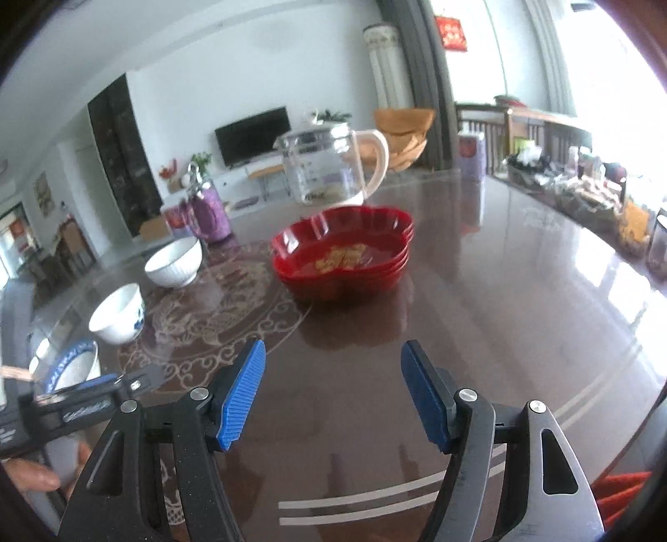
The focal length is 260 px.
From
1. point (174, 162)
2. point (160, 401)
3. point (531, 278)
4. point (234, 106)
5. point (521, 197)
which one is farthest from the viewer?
point (174, 162)

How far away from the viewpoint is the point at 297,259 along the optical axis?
341 millimetres

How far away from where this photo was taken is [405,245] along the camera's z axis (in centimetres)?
26.0

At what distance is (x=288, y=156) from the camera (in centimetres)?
45.5

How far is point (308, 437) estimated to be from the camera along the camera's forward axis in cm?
16.9

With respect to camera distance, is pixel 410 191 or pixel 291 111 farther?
pixel 291 111

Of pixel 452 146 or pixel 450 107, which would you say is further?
pixel 452 146

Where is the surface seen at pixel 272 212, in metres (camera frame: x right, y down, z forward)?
(-0.141, -0.158, 0.615)

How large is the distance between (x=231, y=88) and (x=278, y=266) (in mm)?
3059

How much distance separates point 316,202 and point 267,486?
0.457m

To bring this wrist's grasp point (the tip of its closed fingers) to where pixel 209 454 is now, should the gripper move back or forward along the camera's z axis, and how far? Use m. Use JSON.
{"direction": "back", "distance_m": 0.080}

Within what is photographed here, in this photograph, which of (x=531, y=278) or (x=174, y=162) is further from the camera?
(x=174, y=162)

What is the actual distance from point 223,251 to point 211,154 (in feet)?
9.176

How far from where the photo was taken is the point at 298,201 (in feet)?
1.668

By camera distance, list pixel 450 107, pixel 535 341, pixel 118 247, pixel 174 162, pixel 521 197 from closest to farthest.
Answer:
1. pixel 535 341
2. pixel 521 197
3. pixel 450 107
4. pixel 174 162
5. pixel 118 247

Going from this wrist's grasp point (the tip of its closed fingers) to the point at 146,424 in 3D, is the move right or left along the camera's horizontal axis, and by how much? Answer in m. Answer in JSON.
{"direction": "left", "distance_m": 0.061}

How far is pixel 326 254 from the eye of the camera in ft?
1.135

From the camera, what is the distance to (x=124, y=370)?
25.7cm

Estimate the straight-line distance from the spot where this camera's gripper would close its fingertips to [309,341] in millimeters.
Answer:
130

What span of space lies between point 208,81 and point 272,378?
10.824ft

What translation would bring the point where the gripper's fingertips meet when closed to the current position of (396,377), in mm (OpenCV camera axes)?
(54, 48, 69)

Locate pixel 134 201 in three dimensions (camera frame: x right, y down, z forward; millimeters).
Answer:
(-2604, -985, 2591)

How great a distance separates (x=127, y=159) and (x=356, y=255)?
3.579 metres

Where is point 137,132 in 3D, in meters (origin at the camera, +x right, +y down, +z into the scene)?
(-2.363, -1.759, 2.123)

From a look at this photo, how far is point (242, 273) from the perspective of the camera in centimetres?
39.6

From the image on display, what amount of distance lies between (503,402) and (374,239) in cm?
25.8

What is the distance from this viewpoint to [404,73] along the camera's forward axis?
6.452 feet
